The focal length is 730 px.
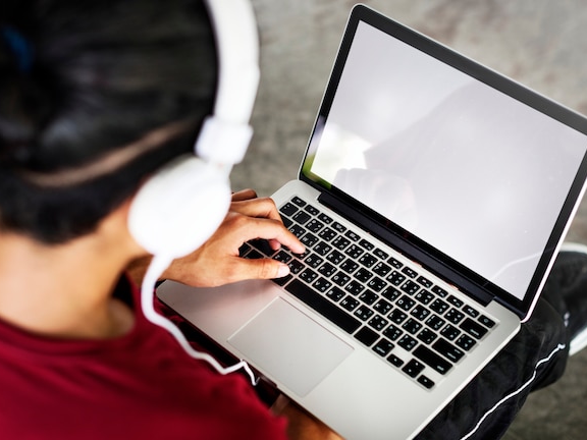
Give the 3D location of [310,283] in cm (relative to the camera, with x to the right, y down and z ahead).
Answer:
(3, 10, 110)

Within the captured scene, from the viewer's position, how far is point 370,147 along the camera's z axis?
44.5 inches

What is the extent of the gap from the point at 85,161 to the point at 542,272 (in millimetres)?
669

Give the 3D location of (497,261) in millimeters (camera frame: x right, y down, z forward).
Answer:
(295, 60, 1052)

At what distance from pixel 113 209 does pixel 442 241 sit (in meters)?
0.60

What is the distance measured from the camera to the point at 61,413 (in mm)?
666

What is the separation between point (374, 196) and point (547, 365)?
0.41 metres

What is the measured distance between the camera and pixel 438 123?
1058 millimetres

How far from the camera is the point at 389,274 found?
111 cm

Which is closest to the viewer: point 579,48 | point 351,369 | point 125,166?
point 125,166

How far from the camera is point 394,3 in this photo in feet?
7.27

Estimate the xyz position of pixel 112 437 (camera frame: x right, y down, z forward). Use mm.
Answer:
(-168, 202, 677)

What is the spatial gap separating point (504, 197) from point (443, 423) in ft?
1.07

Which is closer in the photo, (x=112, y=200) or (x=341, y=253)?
(x=112, y=200)

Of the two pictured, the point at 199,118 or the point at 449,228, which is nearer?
the point at 199,118

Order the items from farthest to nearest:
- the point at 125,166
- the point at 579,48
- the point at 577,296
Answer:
the point at 579,48 → the point at 577,296 → the point at 125,166

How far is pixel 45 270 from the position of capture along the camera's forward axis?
685 millimetres

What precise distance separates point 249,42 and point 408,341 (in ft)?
1.78

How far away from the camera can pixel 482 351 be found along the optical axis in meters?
1.02

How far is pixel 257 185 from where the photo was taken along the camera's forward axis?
192cm

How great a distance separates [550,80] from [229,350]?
4.79 ft

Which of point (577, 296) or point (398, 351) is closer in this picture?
point (398, 351)

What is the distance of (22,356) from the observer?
68cm
